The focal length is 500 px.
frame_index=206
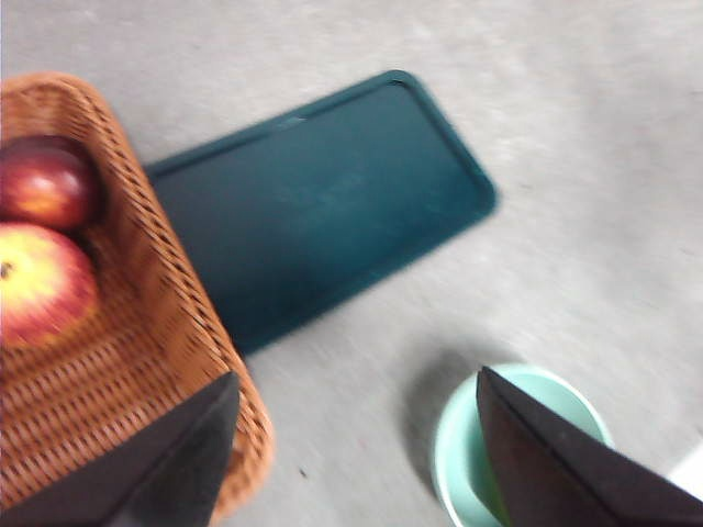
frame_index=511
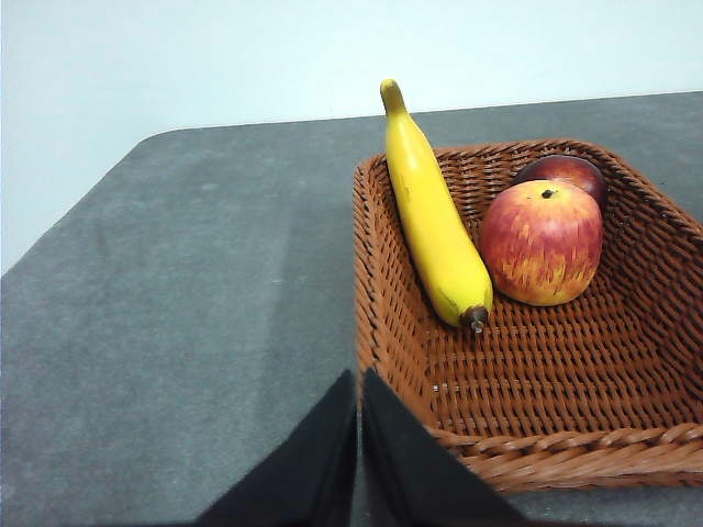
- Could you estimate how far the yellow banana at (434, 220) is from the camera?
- about 31.6 cm
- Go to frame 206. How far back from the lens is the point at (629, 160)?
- about 48.7 cm
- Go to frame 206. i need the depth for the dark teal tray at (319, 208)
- about 39.7 cm
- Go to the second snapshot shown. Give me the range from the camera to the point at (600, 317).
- about 29.9 cm
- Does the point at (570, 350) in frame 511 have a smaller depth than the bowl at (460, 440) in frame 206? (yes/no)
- yes
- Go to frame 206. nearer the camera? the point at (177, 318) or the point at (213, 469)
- the point at (213, 469)
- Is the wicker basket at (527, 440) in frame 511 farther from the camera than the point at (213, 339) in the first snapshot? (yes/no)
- no
